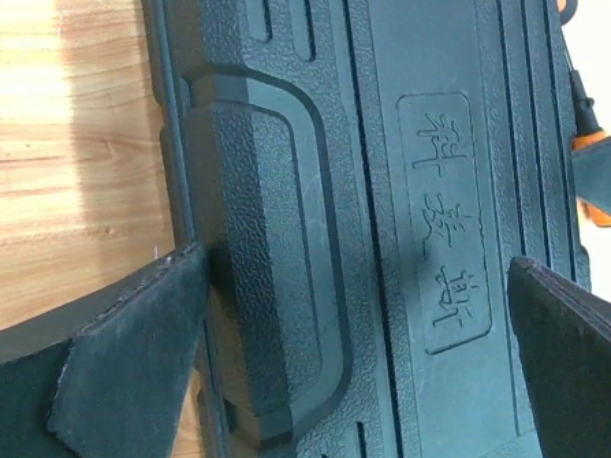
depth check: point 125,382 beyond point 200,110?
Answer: no
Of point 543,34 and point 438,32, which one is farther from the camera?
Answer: point 543,34
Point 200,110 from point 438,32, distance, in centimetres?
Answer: 8.1
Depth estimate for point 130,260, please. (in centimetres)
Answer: 18.5
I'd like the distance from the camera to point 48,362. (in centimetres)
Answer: 7.8
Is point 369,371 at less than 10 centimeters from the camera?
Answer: no
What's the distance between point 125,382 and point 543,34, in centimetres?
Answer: 18.7
